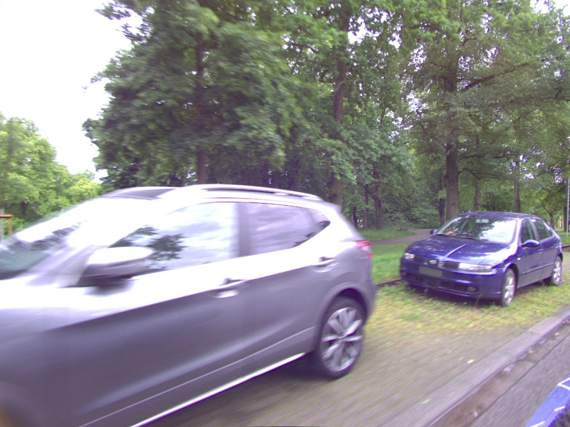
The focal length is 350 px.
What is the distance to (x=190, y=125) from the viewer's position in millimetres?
7341

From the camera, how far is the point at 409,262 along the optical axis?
20.1 feet

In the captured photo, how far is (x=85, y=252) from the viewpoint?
3.05 meters

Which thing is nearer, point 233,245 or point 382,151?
point 233,245

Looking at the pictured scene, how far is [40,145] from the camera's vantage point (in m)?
41.6

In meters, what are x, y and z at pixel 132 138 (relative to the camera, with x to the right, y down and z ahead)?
(-3.24, -1.53, 7.48)

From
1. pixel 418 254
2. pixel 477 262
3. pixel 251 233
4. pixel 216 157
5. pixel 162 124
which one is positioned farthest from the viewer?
pixel 216 157

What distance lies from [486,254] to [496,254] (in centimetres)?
19

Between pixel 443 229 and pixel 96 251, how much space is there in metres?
6.20

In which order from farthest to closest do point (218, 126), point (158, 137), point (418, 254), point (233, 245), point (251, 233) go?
1. point (158, 137)
2. point (218, 126)
3. point (418, 254)
4. point (233, 245)
5. point (251, 233)

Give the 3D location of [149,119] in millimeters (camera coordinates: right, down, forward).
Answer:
(-2626, -1743, 6806)

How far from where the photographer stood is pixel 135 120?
7192mm

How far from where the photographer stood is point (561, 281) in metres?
7.13

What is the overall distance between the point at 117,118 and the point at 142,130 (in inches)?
41.8

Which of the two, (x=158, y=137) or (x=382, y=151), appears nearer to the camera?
(x=158, y=137)

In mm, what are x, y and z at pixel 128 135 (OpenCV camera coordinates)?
(-3289, -1576, 7385)

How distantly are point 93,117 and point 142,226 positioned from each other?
7.00m

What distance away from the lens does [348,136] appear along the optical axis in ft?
40.1

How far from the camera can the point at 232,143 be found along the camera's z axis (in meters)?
6.59

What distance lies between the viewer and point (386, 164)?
1417 cm

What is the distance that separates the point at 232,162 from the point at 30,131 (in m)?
42.1

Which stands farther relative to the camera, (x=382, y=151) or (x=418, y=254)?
(x=382, y=151)

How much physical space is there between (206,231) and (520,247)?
5.53 meters
